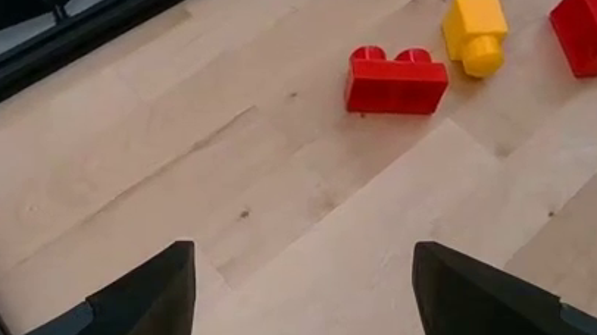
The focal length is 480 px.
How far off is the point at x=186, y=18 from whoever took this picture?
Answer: 14.8 in or so.
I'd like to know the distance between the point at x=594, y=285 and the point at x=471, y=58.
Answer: That's roughly 6.7 in.
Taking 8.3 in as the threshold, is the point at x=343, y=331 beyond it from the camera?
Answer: Yep
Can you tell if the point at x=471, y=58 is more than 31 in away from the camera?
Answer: Nope
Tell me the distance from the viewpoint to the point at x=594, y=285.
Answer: Depth: 12.0 in.
